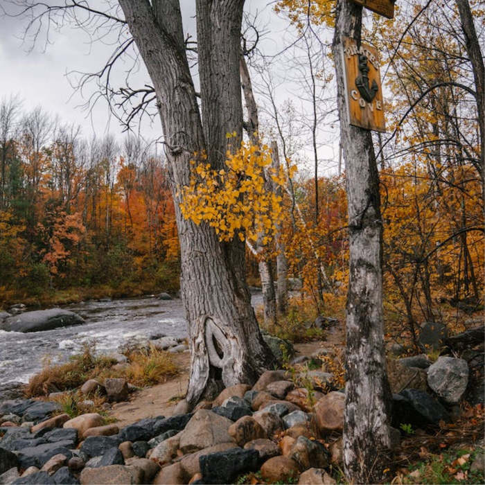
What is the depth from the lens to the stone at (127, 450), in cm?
378.1
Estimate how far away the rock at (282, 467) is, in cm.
288.5
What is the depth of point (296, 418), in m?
3.666
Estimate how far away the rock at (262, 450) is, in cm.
317.3
